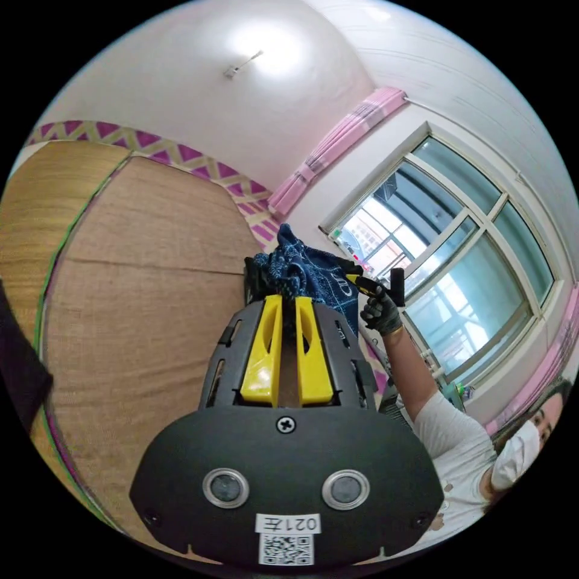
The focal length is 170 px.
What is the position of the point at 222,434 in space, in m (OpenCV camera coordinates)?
(-0.022, 0.045, 0.041)

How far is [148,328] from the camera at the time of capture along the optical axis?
0.280m

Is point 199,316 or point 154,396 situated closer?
point 154,396

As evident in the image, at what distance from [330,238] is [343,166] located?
0.735 m

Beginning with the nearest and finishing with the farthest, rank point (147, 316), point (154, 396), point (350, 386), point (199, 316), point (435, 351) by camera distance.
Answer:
point (350, 386), point (154, 396), point (147, 316), point (199, 316), point (435, 351)

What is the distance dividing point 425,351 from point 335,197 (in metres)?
1.439

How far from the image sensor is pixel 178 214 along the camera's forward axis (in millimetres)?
592

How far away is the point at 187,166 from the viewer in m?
1.011

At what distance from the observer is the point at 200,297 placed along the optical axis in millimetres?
438

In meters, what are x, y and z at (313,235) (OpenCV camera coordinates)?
(0.191, -0.521, 1.453)

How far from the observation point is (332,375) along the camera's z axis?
68mm

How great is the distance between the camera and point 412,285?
3.659 ft

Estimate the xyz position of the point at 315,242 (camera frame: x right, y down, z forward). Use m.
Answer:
(0.203, -0.455, 1.439)

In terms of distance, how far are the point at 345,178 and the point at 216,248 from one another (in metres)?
1.323

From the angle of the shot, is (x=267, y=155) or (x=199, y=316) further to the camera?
(x=267, y=155)

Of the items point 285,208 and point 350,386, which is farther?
point 285,208

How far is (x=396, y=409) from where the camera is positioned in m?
0.873

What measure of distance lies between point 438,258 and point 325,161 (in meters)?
1.279

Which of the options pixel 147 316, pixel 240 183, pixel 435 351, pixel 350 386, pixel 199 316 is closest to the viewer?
pixel 350 386

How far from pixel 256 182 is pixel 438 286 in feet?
6.041

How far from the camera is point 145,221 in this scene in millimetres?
432

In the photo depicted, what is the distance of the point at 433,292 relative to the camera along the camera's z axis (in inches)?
40.61

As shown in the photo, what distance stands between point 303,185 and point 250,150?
59.3cm
